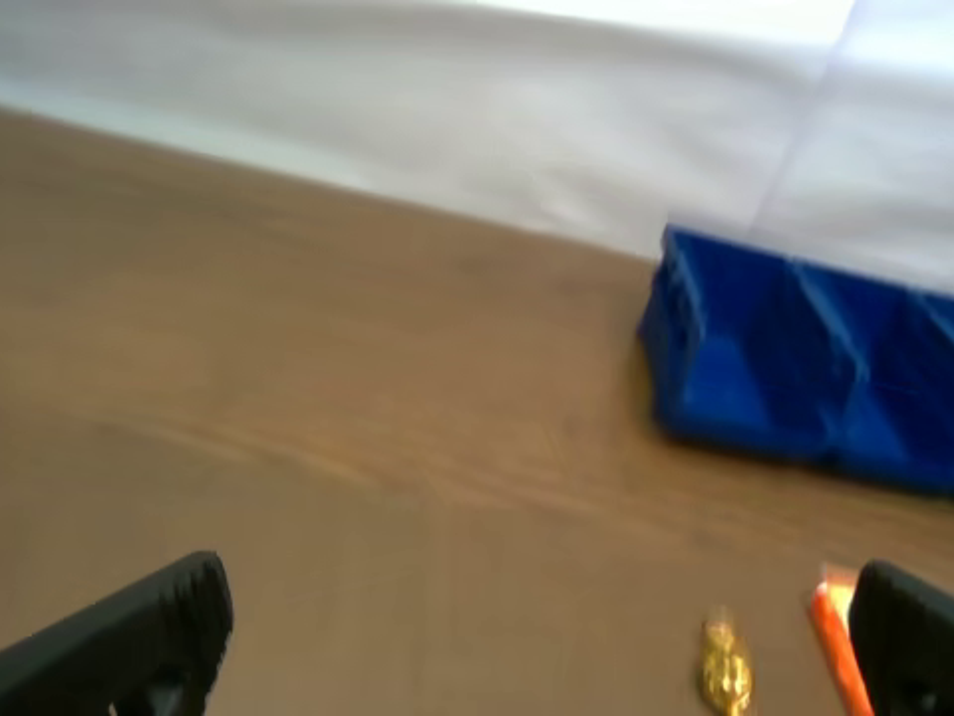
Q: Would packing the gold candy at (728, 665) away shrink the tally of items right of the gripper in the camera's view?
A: yes
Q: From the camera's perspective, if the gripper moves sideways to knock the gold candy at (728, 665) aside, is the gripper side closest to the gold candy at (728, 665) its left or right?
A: right
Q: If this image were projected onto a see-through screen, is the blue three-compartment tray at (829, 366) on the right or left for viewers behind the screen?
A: left
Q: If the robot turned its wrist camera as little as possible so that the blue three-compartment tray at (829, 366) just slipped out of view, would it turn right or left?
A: left
